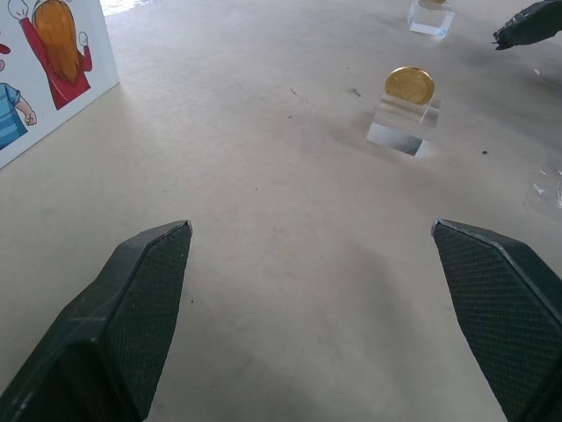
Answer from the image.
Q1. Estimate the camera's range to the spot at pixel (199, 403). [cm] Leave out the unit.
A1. 8.5

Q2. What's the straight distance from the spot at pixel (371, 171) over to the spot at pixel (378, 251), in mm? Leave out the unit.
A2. 45

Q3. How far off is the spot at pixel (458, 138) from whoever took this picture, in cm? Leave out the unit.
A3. 18.5

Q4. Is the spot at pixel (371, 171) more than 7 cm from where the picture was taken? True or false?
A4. True.

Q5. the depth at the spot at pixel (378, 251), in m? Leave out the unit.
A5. 0.126

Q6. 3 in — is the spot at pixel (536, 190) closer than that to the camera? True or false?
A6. False.

